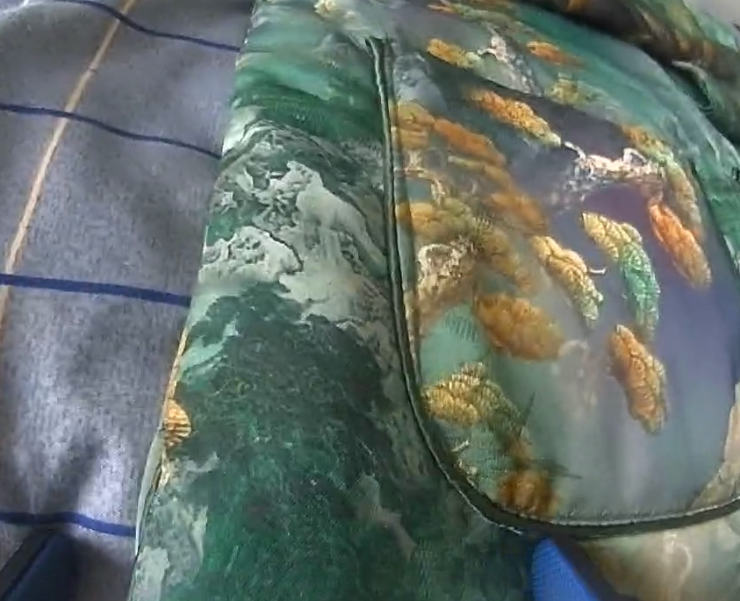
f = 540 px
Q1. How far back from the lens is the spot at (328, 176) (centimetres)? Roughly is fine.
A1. The spot at (328, 176) sits about 11 centimetres away.

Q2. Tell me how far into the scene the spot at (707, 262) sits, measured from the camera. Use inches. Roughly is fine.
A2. 6 inches, roughly.

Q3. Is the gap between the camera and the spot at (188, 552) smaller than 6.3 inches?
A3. yes

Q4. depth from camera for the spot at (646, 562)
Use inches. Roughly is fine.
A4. Close to 4 inches.

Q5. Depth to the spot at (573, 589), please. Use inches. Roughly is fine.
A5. Looks like 3 inches.

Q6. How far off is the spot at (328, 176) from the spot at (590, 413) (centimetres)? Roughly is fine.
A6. About 7 centimetres apart.

